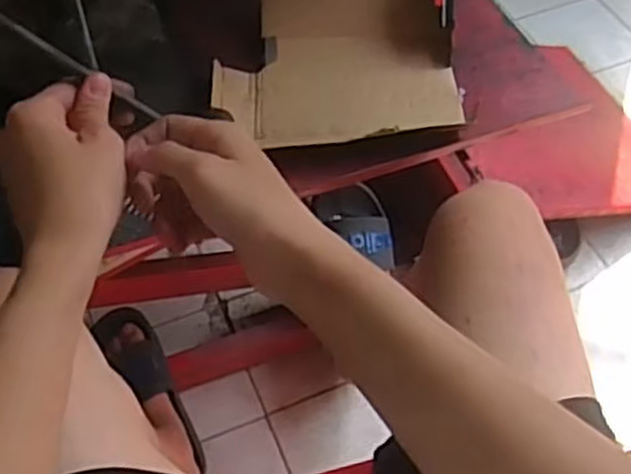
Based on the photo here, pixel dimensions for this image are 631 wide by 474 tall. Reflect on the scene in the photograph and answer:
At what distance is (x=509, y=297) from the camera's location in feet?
1.982

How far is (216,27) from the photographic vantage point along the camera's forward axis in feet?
2.898

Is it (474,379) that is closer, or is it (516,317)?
(474,379)

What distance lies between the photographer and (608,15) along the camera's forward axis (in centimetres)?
153.1

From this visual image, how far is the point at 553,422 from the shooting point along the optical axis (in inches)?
14.75

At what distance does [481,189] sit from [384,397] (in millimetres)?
312

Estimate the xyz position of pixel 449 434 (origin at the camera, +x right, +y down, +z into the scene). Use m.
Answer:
(0.064, 0.095, 0.388)

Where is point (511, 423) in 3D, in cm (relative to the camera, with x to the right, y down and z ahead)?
(9.0, 8.6, 37.3)

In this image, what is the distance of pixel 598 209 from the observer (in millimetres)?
1181

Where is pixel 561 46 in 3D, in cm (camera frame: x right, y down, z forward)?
(46.4, -36.2, 147.5)

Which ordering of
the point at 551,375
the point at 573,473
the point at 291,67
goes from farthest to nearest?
the point at 291,67 → the point at 551,375 → the point at 573,473

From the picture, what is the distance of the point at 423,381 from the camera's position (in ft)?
1.274

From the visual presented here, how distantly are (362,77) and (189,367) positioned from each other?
48.3 centimetres

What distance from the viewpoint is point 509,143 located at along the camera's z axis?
114.0 cm

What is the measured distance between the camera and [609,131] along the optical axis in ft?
4.200

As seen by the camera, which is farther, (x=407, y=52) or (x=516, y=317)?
(x=407, y=52)

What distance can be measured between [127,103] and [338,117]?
0.360 meters

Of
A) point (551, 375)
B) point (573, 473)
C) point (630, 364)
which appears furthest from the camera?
point (630, 364)

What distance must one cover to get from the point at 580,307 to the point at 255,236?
0.929 metres

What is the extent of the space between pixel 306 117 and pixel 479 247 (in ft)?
0.831

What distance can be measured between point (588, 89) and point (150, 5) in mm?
890

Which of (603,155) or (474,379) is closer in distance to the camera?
(474,379)

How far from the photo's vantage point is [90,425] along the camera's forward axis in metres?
0.576
